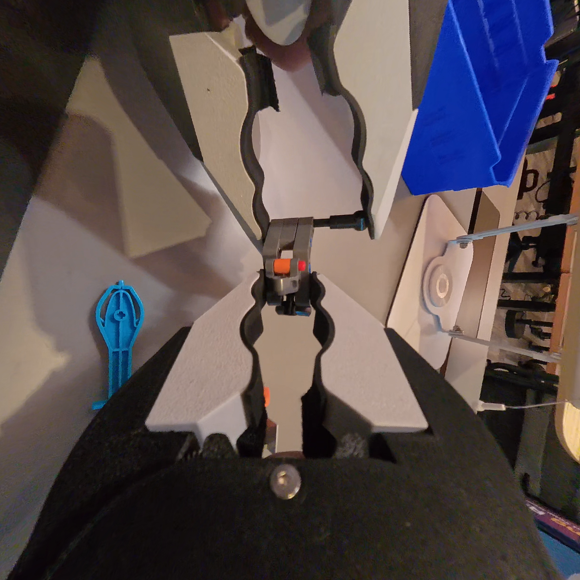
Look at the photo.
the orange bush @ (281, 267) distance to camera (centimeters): 12.8
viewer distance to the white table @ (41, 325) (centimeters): 15.1
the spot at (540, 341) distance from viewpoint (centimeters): 316.6
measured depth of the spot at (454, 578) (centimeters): 3.8
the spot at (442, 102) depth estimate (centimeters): 24.3
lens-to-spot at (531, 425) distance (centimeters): 107.5
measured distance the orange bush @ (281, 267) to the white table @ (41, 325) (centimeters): 14.5
